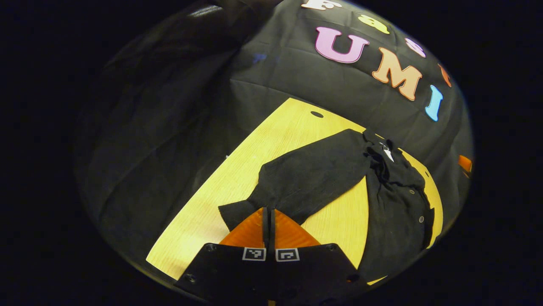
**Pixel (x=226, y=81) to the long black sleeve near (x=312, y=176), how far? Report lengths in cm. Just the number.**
78.6

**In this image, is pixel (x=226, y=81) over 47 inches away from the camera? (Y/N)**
N

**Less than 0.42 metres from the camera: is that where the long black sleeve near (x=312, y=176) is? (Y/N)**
Y

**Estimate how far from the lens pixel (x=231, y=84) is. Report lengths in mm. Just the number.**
721

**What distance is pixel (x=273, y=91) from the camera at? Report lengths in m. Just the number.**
0.716

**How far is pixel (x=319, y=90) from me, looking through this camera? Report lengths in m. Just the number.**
0.637

